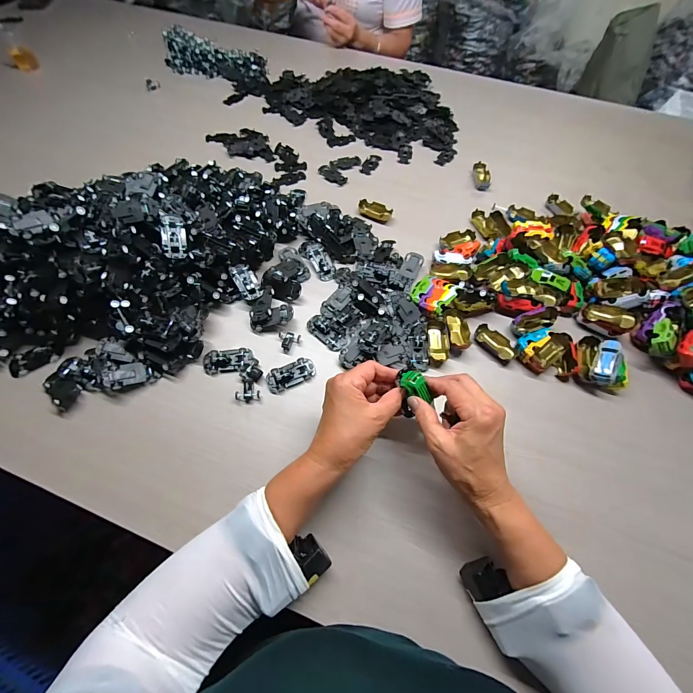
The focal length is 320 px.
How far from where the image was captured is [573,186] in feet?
2.173

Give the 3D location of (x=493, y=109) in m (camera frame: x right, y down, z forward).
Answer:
(0.355, -0.573, 0.772)

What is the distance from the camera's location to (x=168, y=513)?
37.3 centimetres

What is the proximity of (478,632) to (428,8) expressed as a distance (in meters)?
2.504

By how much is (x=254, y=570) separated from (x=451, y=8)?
2.441 meters

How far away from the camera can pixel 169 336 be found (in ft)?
1.389

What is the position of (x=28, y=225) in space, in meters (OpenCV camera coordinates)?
(-0.409, -0.156, 0.411)

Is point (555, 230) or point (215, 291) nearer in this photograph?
point (215, 291)

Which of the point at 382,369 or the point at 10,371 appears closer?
the point at 382,369

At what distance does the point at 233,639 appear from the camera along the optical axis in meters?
0.289

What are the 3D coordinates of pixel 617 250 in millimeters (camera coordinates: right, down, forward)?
(443, -158, 523)

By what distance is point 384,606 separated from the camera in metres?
0.324

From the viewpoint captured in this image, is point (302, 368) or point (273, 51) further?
point (273, 51)

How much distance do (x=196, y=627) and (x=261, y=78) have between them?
1.053 meters

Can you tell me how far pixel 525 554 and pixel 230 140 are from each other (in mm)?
849

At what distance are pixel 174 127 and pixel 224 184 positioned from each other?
323mm

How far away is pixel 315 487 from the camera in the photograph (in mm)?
303

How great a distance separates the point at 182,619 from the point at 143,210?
18.36 inches

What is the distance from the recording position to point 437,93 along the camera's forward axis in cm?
80.3

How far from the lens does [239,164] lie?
652mm

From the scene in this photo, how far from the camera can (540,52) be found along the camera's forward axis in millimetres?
1668

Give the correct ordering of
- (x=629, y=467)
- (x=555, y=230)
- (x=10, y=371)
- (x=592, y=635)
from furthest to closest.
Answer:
(x=555, y=230), (x=10, y=371), (x=629, y=467), (x=592, y=635)

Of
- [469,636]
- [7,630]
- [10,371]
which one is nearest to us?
[469,636]
